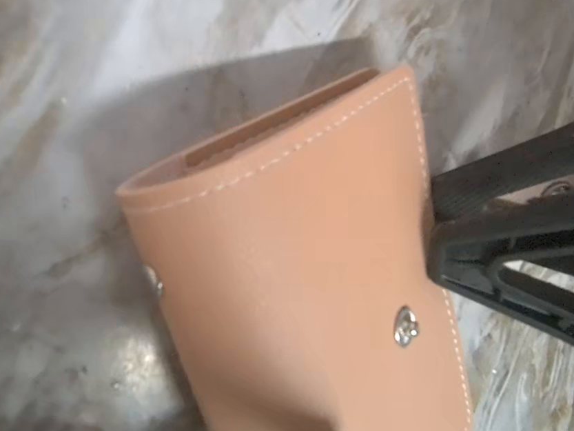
[request] Point 486,378 is how far from the camera, in mm?
[reply] 173 millimetres
[request] Please report the distance between the lens and point 378,276. Measure in mm.
[reply] 106 millimetres
[request] Depth reading at point 498,3, in mm?
[reply] 149 millimetres
[request] In terms of distance from the camera, does point 340,147 exceed point 550,155? Return a boolean.
[reply] false
